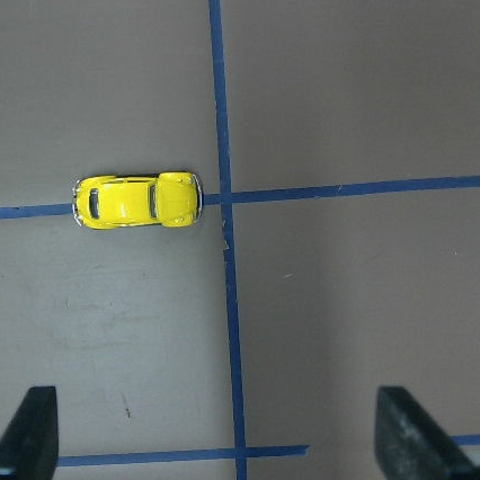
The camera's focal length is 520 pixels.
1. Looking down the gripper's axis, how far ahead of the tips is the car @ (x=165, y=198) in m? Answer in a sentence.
The forward distance from the fingertips along the gripper's axis to the car @ (x=165, y=198) is 0.286 meters.
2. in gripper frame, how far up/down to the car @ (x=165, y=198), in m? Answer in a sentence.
In the end effector's frame, the vertical correction needed to align with the car @ (x=165, y=198) is 0.036 meters up.
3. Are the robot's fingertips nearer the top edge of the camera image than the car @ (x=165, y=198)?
No.
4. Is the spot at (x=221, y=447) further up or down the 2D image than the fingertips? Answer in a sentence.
In the 2D image, the spot at (x=221, y=447) appears further down.
